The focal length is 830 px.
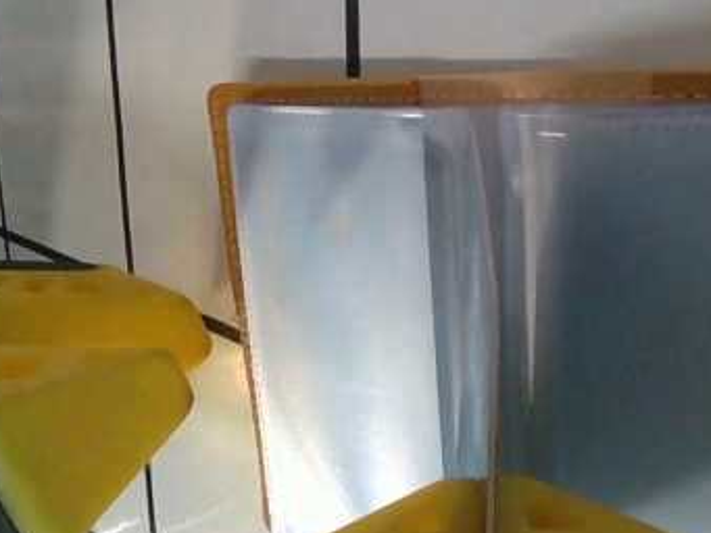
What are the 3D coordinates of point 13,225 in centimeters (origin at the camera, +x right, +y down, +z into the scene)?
(-12.1, -1.5, 31.1)

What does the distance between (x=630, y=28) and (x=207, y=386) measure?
5.89 inches

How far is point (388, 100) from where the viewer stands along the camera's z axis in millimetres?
140

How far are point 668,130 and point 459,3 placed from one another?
48 mm

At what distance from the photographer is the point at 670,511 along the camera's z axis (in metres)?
0.105

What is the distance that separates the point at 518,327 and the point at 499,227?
1.5 centimetres

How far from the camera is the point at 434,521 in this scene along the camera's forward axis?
81 millimetres

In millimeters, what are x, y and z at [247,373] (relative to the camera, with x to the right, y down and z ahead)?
(-25, 26, 204)

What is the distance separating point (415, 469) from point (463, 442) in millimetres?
14

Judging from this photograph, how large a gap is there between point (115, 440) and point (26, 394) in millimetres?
19

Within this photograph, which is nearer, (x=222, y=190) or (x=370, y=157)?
(x=370, y=157)

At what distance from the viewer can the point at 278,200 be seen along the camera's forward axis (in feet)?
0.522

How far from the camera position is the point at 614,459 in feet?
0.362

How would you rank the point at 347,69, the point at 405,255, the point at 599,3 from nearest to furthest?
1. the point at 599,3
2. the point at 405,255
3. the point at 347,69

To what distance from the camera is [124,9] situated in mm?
218

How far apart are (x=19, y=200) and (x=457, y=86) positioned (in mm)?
217

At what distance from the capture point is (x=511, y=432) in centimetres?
12.4

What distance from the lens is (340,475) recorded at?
0.162m

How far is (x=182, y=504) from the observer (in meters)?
0.246

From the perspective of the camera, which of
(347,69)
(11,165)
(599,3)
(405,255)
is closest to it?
(599,3)

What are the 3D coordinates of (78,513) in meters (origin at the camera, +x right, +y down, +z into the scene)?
(-0.049, 0.044, 0.158)

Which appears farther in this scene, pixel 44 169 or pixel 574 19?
pixel 44 169

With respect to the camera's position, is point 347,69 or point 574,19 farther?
point 347,69
